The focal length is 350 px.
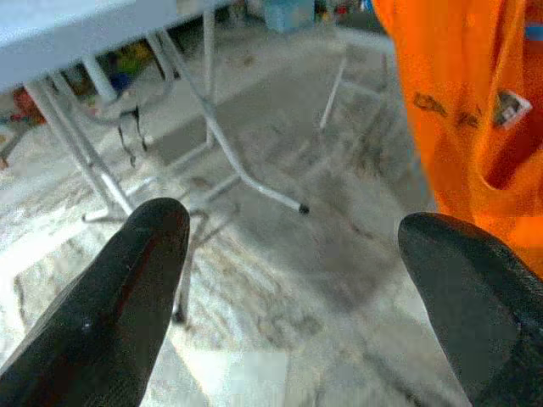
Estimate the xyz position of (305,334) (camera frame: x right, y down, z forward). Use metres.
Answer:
(0.076, 0.315, 0.821)

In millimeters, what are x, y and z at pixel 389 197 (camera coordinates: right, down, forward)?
(356, -19, 1052)

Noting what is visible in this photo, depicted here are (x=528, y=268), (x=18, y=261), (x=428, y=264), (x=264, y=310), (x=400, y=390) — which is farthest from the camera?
(x=18, y=261)

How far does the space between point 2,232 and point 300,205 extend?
1037 millimetres

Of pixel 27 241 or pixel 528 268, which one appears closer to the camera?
pixel 528 268

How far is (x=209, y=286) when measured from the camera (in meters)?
0.936

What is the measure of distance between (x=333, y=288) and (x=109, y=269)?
2.844 ft

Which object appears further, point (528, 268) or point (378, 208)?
point (378, 208)

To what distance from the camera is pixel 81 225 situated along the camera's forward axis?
3.799ft

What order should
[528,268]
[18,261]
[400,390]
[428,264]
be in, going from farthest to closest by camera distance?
1. [18,261]
2. [400,390]
3. [428,264]
4. [528,268]

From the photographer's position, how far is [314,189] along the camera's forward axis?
1119mm

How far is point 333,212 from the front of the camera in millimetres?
1042

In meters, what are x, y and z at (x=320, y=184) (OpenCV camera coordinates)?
(0.155, -0.062, 1.129)

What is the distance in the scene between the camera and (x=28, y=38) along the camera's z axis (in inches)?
14.44

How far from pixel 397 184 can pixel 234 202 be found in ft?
1.726

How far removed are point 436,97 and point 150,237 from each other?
0.366 metres

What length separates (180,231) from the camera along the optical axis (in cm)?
9.3

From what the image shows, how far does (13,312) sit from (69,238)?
0.258 meters

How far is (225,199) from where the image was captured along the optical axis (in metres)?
1.145

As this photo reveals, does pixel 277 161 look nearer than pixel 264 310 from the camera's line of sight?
No

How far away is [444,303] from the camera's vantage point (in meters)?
0.080

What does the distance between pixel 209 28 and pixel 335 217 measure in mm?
606

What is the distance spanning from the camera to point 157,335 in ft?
0.258
